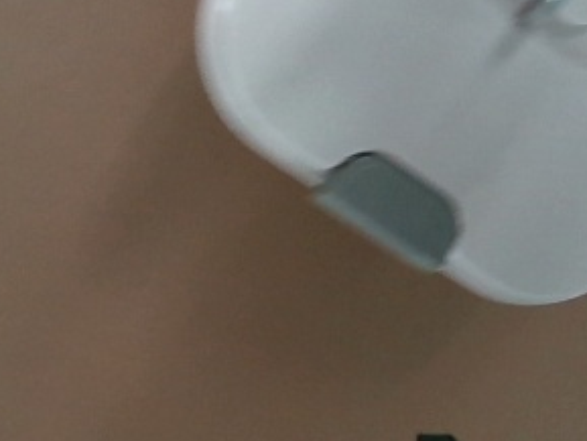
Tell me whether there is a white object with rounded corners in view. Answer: Yes, there is.
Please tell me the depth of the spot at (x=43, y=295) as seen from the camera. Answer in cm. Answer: 48.3 cm
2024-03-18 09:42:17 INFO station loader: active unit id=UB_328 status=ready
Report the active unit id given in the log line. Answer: The active unit id is UB_328.
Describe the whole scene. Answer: A white object with rounded corners, possibly a container or lid, rests on or above a plain brown surface. A grey-green piece sits at its edge, and soft shadows fall on the surface. The picture is somewhat blurry, with a small dark shape at the bottom edge.
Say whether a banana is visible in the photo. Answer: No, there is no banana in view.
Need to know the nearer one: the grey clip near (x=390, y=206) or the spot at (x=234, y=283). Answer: The grey clip near (x=390, y=206)
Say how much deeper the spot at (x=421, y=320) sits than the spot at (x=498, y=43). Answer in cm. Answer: 22.5 cm
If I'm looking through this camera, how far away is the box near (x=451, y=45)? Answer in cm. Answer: 31.2 cm
